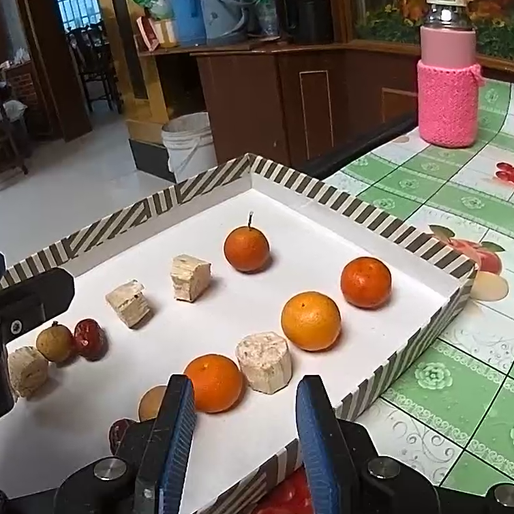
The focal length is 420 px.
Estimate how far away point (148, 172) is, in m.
2.390
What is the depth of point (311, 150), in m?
1.530
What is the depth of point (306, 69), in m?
1.320
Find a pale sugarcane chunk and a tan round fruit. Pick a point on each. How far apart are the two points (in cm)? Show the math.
Pale sugarcane chunk: at (262, 356), depth ≈ 21.7 cm
Tan round fruit: at (54, 341), depth ≈ 23.8 cm
Difference in the image plane ≈ 12.4 cm
Depth difference = 23.8 − 21.7 = 2.1 cm
Distance = √(difference in the image plane² + depth difference²) = √(12.4² + 2.1²) = 12.6 cm
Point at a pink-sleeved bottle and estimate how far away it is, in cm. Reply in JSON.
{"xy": [448, 73], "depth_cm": 38.6}
